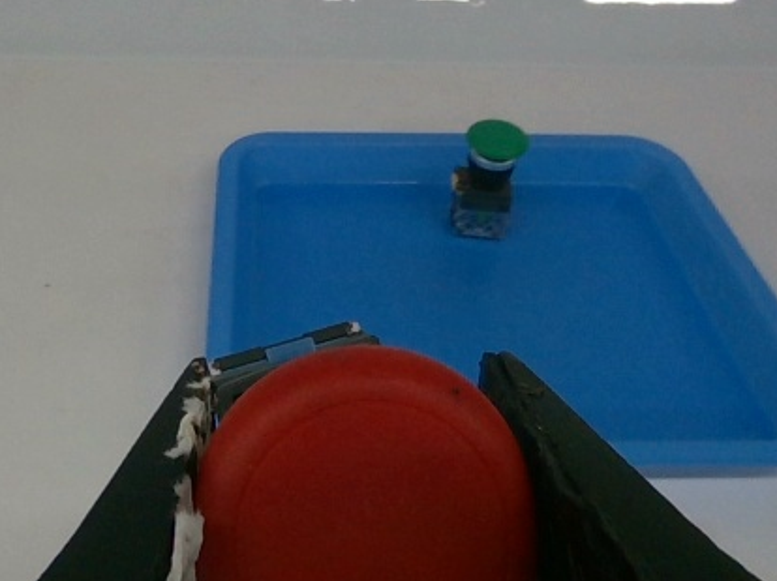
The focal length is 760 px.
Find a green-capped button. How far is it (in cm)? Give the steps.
Position in the image: (494, 139)
Opposite edges: (468, 141), (528, 141)
Span in the image = 528 - 468 = 60 px
Physical span ≈ 3.7 cm
Depth = focal length · physical span / span in the image = 760 · 3.7 / 60 = 46.9 cm
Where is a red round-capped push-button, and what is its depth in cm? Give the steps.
Position in the image: (365, 497)
Opposite edges: (198, 496), (530, 496)
Span in the image = 530 - 198 = 332 px
Physical span ≈ 3.4 cm
Depth = focal length · physical span / span in the image = 760 · 3.4 / 332 = 7.8 cm
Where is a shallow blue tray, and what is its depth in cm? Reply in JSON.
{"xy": [624, 289], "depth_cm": 47.7}
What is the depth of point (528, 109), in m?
0.631
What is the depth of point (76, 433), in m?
0.400
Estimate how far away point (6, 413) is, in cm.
40.8
